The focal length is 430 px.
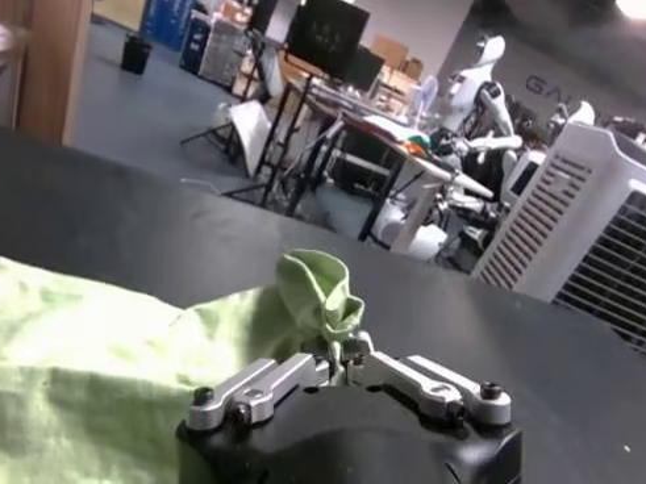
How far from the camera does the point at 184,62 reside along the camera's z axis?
5.953m

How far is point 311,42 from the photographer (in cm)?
206.9

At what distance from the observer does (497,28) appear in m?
6.763

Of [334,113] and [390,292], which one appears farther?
[334,113]

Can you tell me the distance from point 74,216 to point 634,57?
25.882 feet

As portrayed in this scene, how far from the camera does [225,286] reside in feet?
1.294

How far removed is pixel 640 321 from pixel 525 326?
0.981 metres

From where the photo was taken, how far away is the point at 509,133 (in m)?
2.642

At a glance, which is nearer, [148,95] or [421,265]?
[421,265]

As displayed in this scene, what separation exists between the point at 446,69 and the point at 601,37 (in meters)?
2.185

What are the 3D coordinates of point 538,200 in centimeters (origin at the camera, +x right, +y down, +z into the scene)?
(71.1, -13.6, 143.1)

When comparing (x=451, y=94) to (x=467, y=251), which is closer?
(x=451, y=94)

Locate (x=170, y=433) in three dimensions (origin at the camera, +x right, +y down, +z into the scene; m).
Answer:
(-0.088, 0.110, 0.246)

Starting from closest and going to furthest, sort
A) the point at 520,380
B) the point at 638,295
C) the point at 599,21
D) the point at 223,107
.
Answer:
the point at 520,380
the point at 638,295
the point at 223,107
the point at 599,21

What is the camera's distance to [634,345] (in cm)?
136.4

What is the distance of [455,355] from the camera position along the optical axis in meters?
0.466

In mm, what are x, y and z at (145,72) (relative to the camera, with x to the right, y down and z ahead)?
(-1941, -1843, 4673)

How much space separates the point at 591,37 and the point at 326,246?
762.5cm

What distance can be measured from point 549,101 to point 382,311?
7.522 meters

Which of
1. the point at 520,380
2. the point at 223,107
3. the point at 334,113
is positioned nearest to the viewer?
the point at 520,380

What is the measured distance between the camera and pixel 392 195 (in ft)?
11.232

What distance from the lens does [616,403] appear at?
0.533m

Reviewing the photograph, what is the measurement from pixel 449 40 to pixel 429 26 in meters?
0.383
